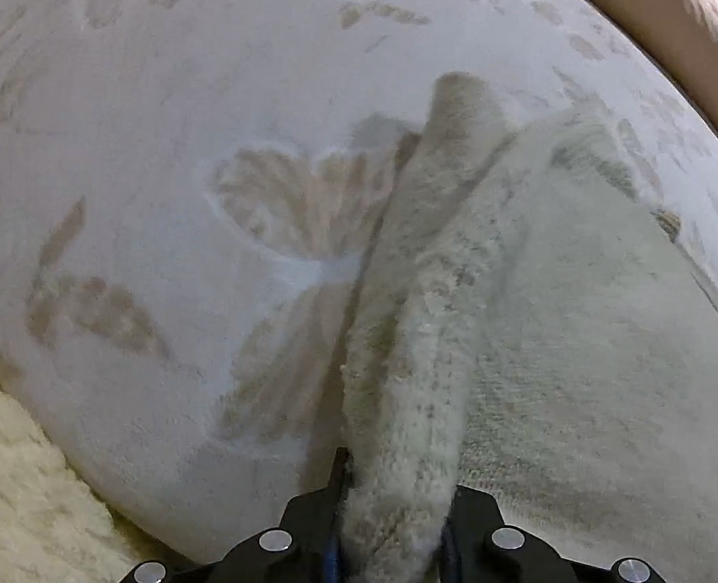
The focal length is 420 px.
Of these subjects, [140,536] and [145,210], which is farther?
[145,210]

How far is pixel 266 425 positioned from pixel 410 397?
5.3cm

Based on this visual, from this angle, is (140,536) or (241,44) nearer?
(140,536)

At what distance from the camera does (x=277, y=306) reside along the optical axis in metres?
0.14

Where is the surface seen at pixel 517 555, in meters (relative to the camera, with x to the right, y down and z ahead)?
(0.029, 0.048, 0.062)

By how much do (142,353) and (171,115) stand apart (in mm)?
99

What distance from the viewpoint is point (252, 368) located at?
0.13 metres

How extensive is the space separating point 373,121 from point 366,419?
139 mm

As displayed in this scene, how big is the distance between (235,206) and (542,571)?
5.64 inches

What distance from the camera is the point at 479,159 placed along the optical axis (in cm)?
15.8

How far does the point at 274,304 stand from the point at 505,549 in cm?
10.3

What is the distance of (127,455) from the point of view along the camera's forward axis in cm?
10.7

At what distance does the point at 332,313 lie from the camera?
5.67 inches

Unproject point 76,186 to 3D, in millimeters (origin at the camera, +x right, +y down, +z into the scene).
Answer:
(-105, -43, 127)

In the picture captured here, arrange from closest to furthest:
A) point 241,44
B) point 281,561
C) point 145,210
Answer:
point 281,561
point 145,210
point 241,44

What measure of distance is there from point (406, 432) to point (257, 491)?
0.06 metres

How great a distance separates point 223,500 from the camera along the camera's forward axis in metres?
0.11

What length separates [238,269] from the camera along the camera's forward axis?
0.14 m

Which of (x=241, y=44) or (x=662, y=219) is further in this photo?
(x=662, y=219)

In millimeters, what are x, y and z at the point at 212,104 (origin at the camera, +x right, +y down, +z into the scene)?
(-63, -82, 159)

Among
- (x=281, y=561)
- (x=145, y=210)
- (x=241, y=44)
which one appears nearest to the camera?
(x=281, y=561)

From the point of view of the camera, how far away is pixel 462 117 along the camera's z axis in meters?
0.17

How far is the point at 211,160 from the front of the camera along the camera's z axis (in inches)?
5.88
